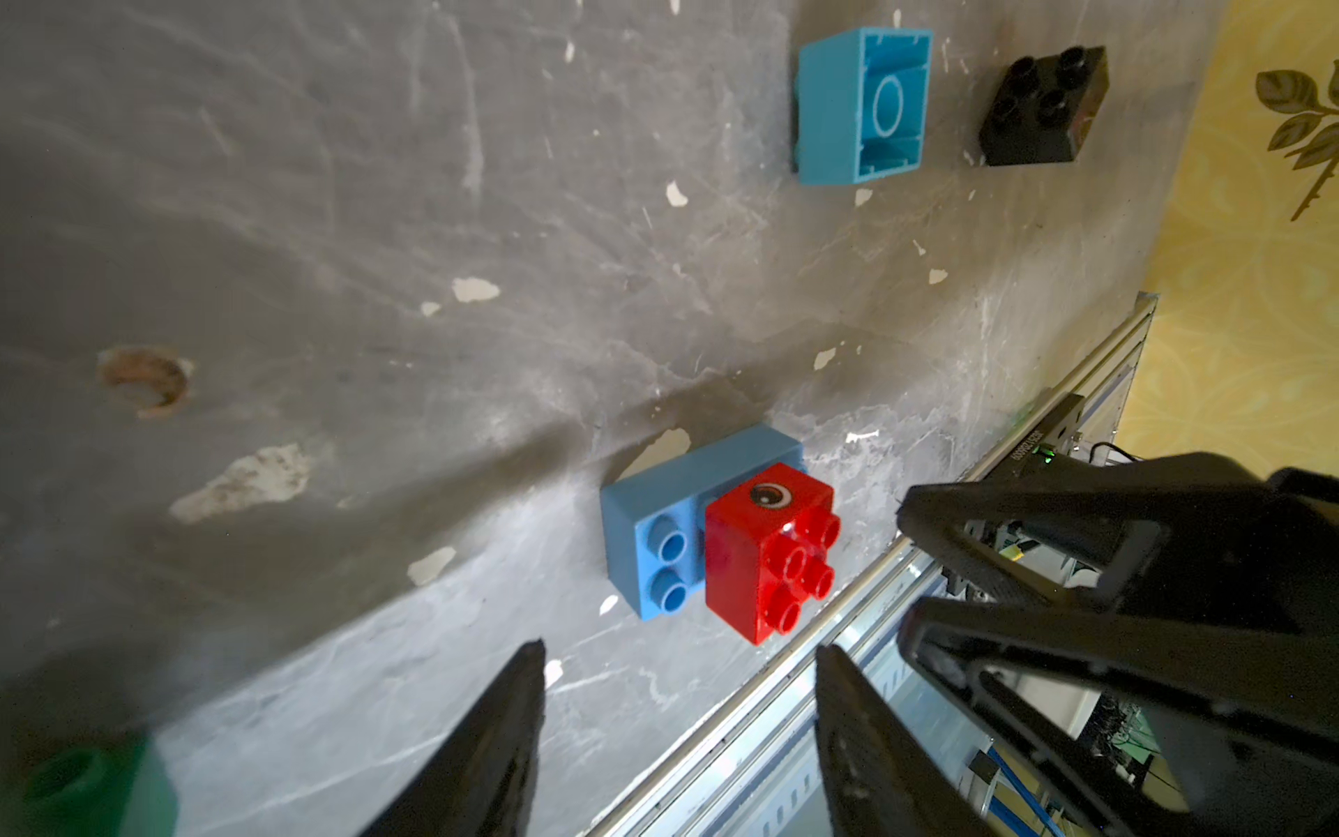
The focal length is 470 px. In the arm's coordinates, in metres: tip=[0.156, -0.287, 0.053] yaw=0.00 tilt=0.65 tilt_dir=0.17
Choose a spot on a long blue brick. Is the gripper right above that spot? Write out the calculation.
Long blue brick: pixel (653, 521)
Going straight down, the gripper lands at: (572, 547)
Error right in the image ≈ 0.015 m
Error up in the image ≈ 0.013 m
Image right, in the arm's axes = (cos(yaw), sin(yaw)) = (cos(0.00), sin(0.00)) = (1.000, 0.000)
Image up, in the arm's axes = (-sin(yaw), cos(yaw)) = (0.000, 1.000)
Move = error right × image right + error up × image up = 0.015 × (1.000, 0.000) + 0.013 × (0.000, 1.000) = (0.015, 0.013) m
Target = tip + move = (0.156, -0.287) + (0.015, 0.013) = (0.171, -0.274) m
Length of the move = √(0.015² + 0.013²) = 0.01985 m
Lined up (within 0.02 m)? 0.01985 < 0.02, so yes
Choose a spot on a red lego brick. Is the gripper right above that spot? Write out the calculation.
Red lego brick: pixel (772, 549)
Going straight down, the gripper lands at: (572, 547)
Error right in the image ≈ 0.033 m
Error up in the image ≈ 0.010 m
Image right, in the arm's axes = (cos(yaw), sin(yaw)) = (cos(0.00), sin(0.00)) = (1.000, 0.000)
Image up, in the arm's axes = (-sin(yaw), cos(yaw)) = (0.000, 1.000)
Move = error right × image right + error up × image up = 0.033 × (1.000, 0.000) + 0.010 × (0.000, 1.000) = (0.033, 0.010) m
Target = tip + move = (0.156, -0.287) + (0.033, 0.010) = (0.189, -0.277) m
Length of the move = √(0.033² + 0.010²) = 0.034 m
Lined up (within 0.02 m)? 0.034 ≥ 0.02, so no
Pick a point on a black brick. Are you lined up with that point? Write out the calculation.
Black brick: pixel (1043, 105)
Going straight down, the gripper lands at: (572, 547)
Error right in the image ≈ 0.199 m
Error up in the image ≈ 0.118 m
Image right, in the arm's axes = (cos(yaw), sin(yaw)) = (cos(0.00), sin(0.00)) = (1.000, 0.000)
Image up, in the arm's axes = (-sin(yaw), cos(yaw)) = (0.000, 1.000)
Move = error right × image right + error up × image up = 0.199 × (1.000, 0.000) + 0.118 × (0.000, 1.000) = (0.199, 0.118) m
Target = tip + move = (0.156, -0.287) + (0.199, 0.118) = (0.355, -0.169) m
Length of the move = √(0.199² + 0.118²) = 0.231 m
Lined up (within 0.02 m)? 0.231 ≥ 0.02, so no
